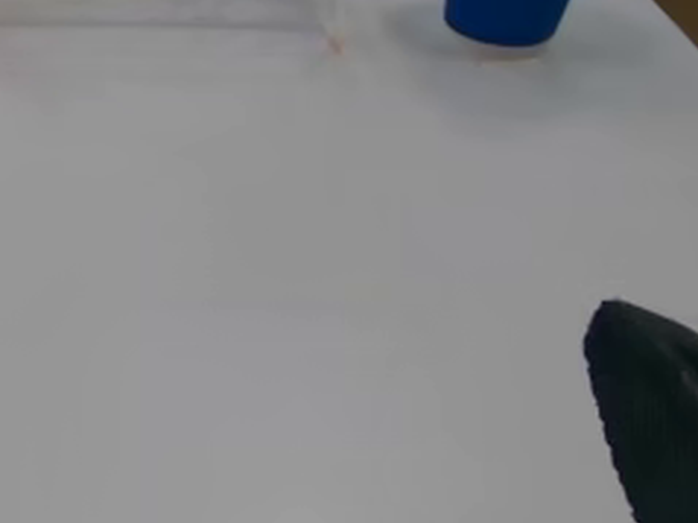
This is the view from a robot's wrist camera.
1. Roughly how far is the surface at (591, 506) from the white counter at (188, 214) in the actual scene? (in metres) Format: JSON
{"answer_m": 0.188}
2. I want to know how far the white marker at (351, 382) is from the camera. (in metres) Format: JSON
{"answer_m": null}
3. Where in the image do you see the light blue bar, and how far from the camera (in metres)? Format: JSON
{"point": null, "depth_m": null}
